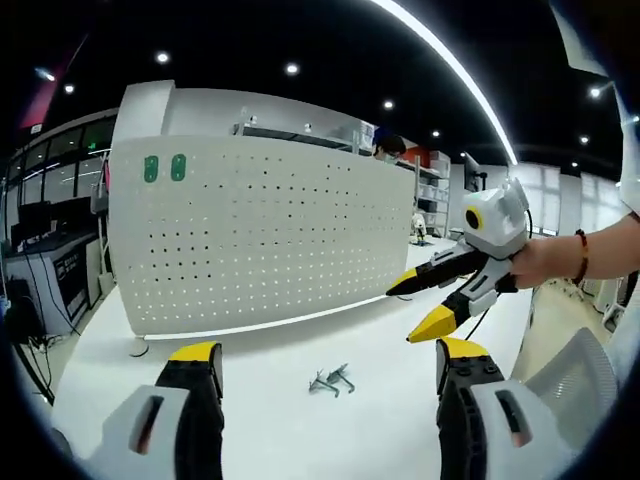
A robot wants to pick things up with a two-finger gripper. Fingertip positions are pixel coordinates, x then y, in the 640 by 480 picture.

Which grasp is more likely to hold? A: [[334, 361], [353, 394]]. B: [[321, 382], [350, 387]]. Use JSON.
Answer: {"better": "A", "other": "slips"}

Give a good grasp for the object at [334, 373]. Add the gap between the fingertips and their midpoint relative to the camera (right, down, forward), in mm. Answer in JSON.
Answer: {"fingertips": [[318, 384], [355, 367]], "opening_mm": 72, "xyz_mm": [20, 203, 284]}

